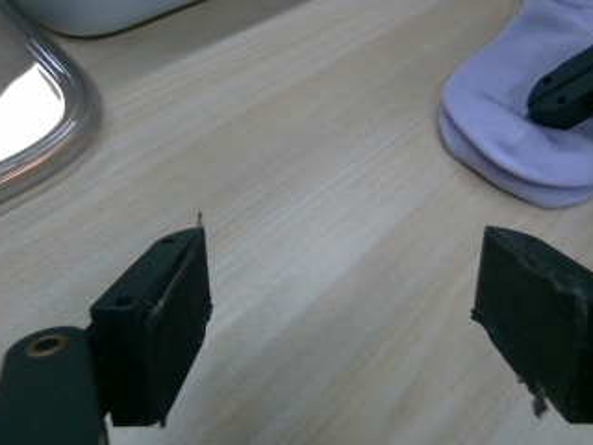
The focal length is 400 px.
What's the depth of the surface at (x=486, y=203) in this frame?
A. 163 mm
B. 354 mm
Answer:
A
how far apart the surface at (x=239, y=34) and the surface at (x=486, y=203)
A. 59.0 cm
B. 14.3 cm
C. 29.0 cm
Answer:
B
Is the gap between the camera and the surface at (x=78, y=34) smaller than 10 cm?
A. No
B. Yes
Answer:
A
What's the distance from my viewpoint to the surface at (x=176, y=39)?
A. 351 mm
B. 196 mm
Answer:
B
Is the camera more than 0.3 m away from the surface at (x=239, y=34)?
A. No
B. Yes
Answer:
A
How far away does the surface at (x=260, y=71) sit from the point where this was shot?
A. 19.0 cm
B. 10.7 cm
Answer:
A
